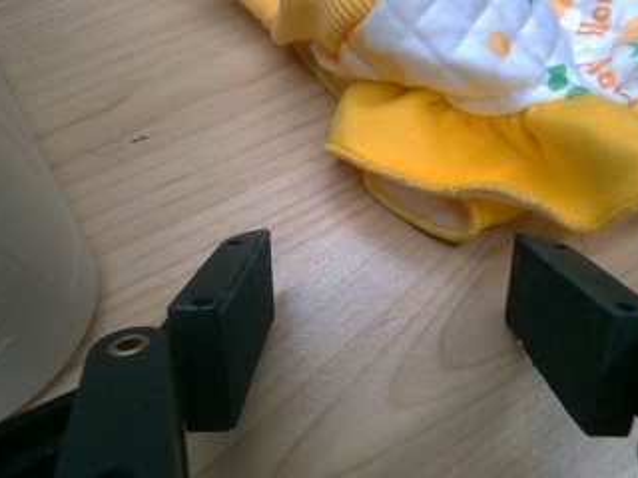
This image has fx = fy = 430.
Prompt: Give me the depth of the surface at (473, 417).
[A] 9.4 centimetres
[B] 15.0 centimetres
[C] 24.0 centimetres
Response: A

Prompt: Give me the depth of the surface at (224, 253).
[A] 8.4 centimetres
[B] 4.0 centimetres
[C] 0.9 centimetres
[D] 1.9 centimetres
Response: A

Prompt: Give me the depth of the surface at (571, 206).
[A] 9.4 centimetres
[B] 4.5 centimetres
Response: A

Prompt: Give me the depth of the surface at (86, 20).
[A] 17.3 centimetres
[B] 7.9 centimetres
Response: A

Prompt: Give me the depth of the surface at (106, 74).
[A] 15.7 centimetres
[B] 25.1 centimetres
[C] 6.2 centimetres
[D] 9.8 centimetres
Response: A

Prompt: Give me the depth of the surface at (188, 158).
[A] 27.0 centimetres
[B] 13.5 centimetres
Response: B

